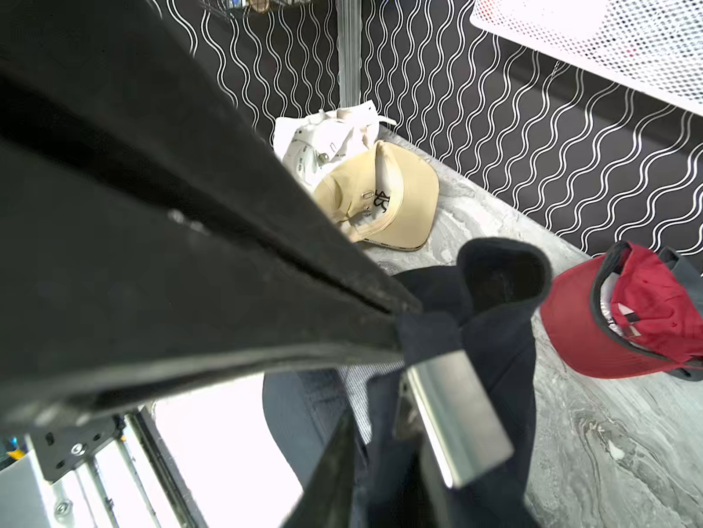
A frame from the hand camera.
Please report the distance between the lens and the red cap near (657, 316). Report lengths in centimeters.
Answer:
46.4cm
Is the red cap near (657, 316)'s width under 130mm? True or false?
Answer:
False
